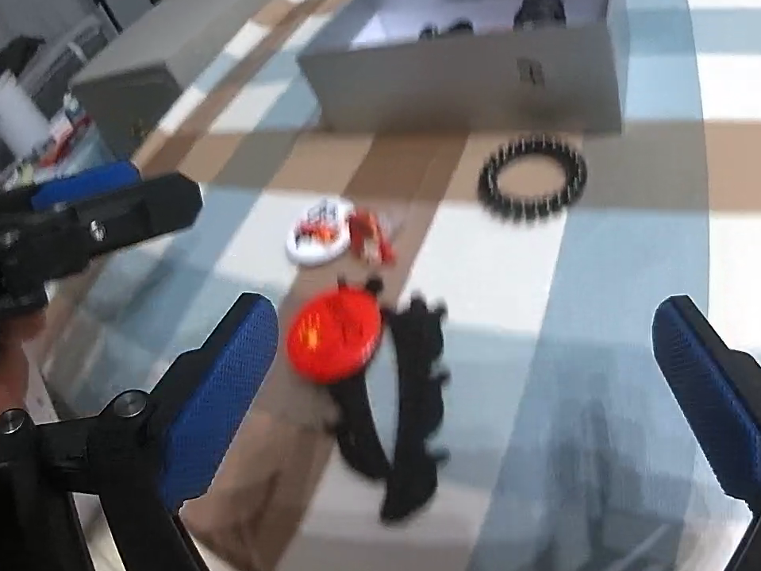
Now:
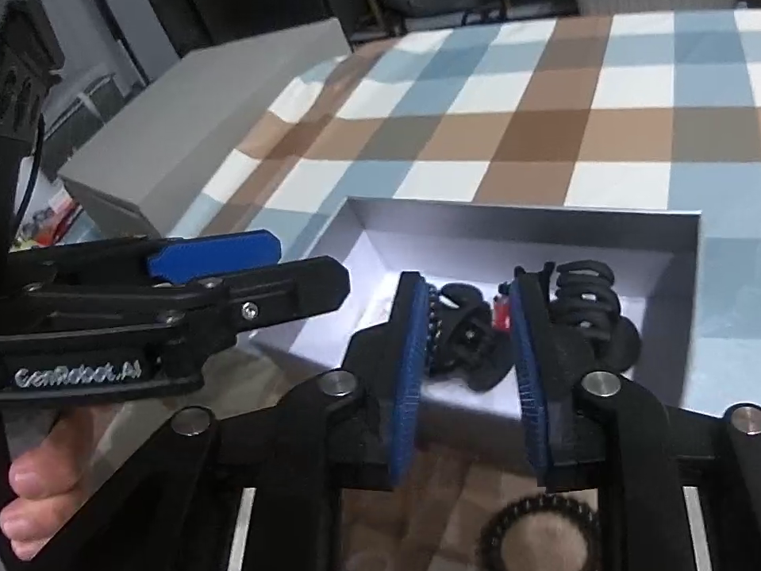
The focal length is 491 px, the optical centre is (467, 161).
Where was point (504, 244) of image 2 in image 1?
[482, 1]
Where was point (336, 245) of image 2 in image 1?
[355, 16]
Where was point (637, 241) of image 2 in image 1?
out of view
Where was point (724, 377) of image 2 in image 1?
[655, 75]
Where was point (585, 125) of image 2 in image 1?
out of view
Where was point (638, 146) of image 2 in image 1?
out of view
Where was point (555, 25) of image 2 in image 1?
out of view
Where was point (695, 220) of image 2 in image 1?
out of view
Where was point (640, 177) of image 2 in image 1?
out of view
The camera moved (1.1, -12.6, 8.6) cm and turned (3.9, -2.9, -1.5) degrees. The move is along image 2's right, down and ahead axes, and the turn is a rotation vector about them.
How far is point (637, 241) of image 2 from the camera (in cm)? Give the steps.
Same point in image 1: out of view, so can't triangulate
Estimated depth ~ 20.3 cm
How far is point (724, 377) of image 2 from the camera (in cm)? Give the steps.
Same point in image 1: (655, 75)
Lens distortion: too large to triangulate
Estimated depth ~ 18.2 cm
